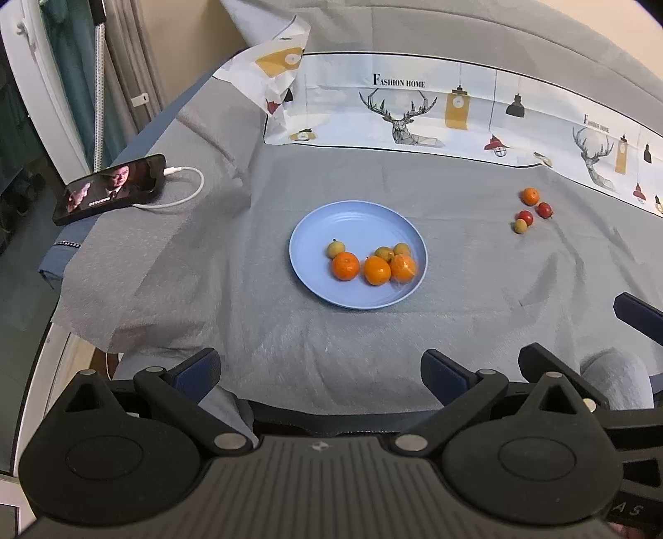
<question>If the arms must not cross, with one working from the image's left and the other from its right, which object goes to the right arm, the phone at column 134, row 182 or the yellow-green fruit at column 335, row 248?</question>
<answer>the yellow-green fruit</answer>
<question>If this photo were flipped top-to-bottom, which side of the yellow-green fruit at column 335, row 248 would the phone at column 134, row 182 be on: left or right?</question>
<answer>left</answer>
